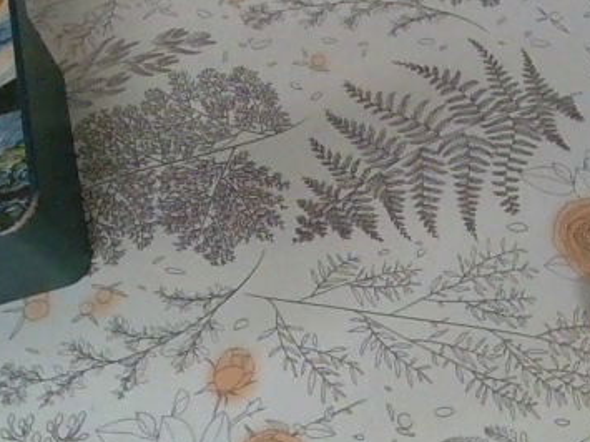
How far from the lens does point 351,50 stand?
339 mm

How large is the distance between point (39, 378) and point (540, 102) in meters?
0.270

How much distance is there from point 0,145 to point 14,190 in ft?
0.067

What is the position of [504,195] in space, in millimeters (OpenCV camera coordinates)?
(99, -13, 309)

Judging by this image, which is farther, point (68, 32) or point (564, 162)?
point (68, 32)

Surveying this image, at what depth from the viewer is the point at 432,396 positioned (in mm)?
278

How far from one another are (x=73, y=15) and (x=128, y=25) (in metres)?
0.033

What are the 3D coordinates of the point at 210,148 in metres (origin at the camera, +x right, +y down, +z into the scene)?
(-0.042, -0.036, 0.320)

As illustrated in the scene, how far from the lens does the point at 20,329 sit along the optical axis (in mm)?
289

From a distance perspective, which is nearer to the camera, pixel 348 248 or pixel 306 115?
pixel 348 248

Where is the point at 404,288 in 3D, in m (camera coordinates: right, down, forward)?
(0.049, 0.029, 0.294)

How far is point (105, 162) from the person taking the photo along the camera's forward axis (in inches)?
12.51

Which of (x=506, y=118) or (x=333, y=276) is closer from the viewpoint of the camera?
(x=333, y=276)

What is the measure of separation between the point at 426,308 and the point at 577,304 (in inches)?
2.61

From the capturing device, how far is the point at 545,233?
30.2cm

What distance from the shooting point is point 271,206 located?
30.8 cm

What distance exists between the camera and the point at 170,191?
0.312m

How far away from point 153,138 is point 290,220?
8.1 centimetres

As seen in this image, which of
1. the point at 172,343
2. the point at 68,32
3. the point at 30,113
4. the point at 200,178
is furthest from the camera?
the point at 68,32

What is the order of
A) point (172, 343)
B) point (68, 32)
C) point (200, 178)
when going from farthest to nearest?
point (68, 32)
point (200, 178)
point (172, 343)

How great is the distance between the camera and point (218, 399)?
0.278 metres

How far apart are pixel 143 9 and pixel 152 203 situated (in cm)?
11.8

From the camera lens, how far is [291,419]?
0.903 ft
